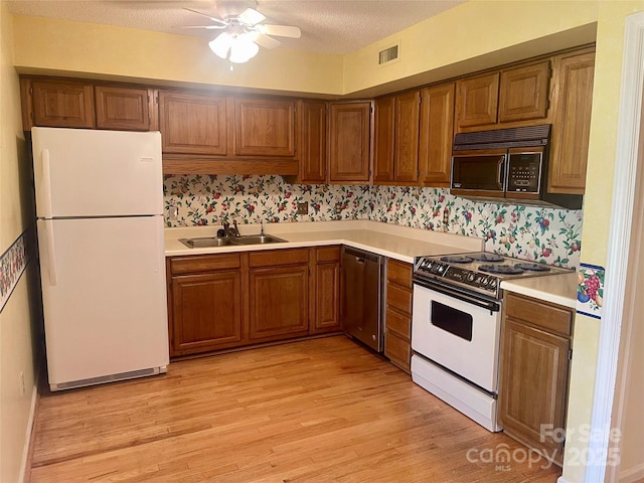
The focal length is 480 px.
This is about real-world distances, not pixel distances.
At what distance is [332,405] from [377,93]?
251 centimetres

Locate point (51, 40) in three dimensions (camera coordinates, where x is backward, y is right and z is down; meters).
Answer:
(-3.14, -1.77, -1.31)

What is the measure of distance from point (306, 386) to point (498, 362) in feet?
4.32

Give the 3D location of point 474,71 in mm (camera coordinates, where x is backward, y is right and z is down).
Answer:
(-3133, 992, -1104)

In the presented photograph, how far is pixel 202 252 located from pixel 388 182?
1.65m

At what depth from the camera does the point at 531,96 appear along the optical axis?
272 centimetres

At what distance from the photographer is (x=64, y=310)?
3146mm

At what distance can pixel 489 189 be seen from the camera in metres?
2.98

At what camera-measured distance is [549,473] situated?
2400 mm

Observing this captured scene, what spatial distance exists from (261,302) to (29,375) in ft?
5.55

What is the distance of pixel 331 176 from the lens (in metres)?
4.35

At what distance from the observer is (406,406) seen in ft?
10.1

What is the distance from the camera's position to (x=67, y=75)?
3.35 metres

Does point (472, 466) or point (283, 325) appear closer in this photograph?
point (472, 466)

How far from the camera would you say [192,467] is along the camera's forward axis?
2.43m

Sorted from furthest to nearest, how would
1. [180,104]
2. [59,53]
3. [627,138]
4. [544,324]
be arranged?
[180,104]
[59,53]
[544,324]
[627,138]

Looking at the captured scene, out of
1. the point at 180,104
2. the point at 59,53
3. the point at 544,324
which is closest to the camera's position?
the point at 544,324

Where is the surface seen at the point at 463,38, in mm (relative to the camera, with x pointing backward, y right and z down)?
(-2834, 833, -1194)

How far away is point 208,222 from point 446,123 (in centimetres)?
219

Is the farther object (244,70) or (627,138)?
(244,70)

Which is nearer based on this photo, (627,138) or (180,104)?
(627,138)

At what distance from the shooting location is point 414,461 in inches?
98.1

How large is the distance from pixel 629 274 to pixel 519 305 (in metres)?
0.62
